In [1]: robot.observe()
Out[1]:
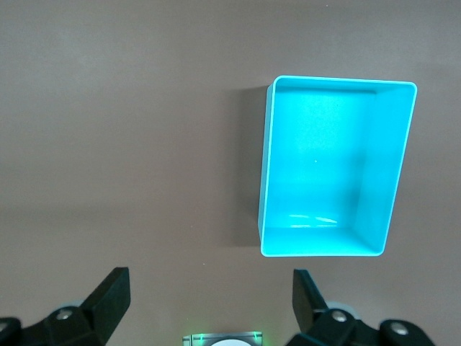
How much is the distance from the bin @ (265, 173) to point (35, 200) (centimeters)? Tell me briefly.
Close to 47.0 cm.

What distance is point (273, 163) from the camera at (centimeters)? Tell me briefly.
Roughly 57.6 cm from the viewpoint.

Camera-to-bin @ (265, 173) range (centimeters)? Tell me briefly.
Looks like 51.1 cm.

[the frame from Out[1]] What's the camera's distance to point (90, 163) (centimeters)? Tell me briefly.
It's roughly 55.2 cm from the lens.

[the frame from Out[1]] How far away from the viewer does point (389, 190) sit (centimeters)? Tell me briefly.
Roughly 51.0 cm from the viewpoint.

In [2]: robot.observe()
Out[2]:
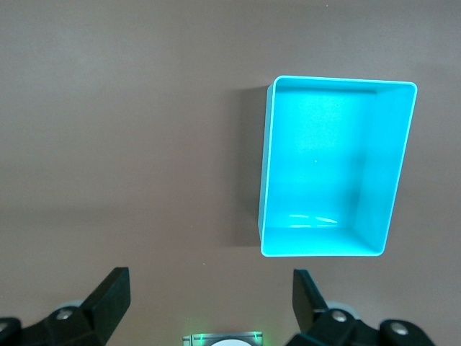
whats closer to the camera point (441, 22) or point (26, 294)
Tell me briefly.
Point (441, 22) is closer to the camera.

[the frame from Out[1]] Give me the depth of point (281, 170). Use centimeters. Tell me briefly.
58.1 cm or so.

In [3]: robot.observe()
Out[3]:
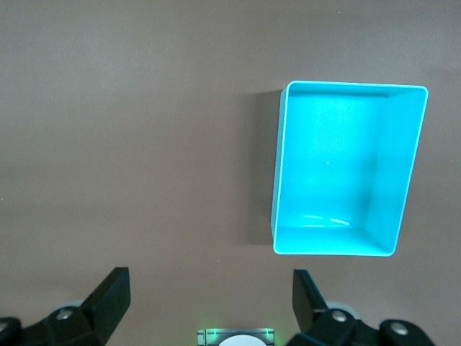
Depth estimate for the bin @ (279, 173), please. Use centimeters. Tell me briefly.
That's 50.8 cm.

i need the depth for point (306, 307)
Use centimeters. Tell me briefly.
Its depth is about 11.9 cm.

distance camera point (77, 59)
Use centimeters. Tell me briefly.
53.8 cm from the camera.

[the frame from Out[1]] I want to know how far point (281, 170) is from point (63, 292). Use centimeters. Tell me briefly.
Best guess: 55.9 cm.

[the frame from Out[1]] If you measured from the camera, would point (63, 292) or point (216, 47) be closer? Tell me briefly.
Closer: point (216, 47)

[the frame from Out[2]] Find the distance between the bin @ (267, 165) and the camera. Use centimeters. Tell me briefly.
The bin @ (267, 165) sits about 47.8 cm away.

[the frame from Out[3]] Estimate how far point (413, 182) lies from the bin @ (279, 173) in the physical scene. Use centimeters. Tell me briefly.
I get 33.0 cm.

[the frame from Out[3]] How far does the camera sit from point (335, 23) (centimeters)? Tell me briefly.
Its depth is about 52.8 cm.

